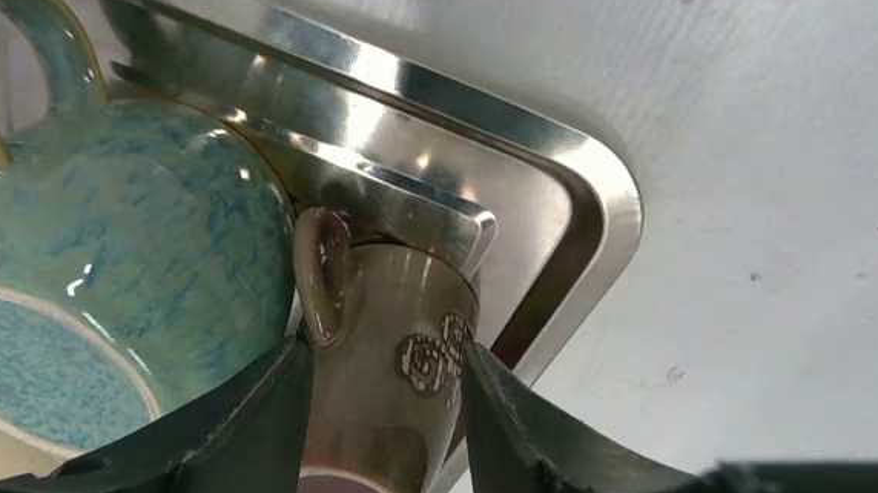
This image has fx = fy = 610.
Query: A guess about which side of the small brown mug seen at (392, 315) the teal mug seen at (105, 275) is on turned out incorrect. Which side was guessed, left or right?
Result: right
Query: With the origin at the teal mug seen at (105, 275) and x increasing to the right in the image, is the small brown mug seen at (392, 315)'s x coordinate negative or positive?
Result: positive
